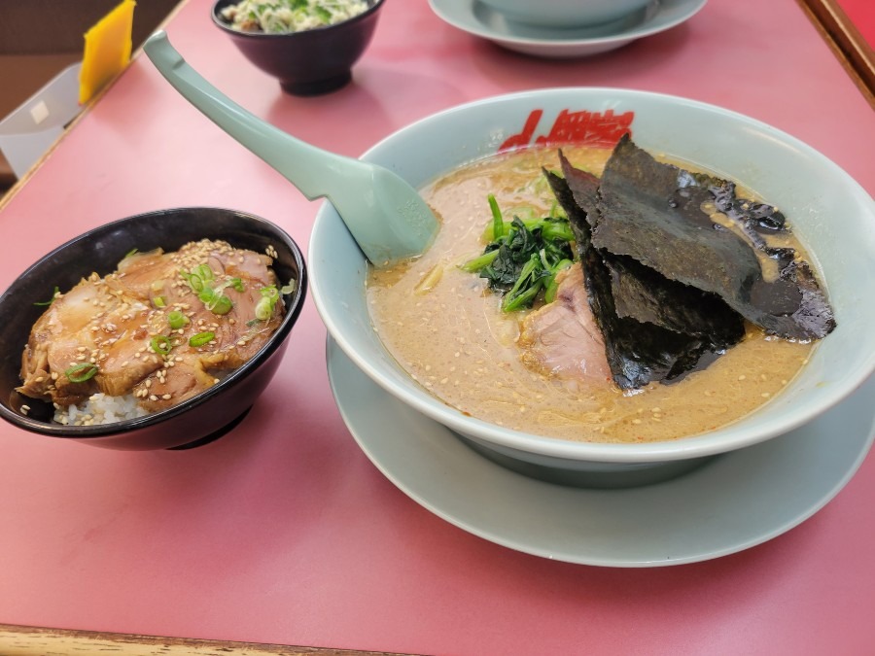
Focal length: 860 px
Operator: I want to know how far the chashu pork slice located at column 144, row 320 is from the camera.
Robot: 337 mm.
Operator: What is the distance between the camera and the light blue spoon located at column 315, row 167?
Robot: 355 mm.
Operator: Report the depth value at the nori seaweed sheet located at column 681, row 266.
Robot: 328 mm.
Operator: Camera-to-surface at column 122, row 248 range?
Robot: 371 mm.
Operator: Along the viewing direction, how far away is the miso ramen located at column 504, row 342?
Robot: 340 mm.
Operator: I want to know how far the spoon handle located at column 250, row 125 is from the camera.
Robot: 362 mm.
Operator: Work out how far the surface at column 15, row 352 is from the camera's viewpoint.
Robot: 335 mm.
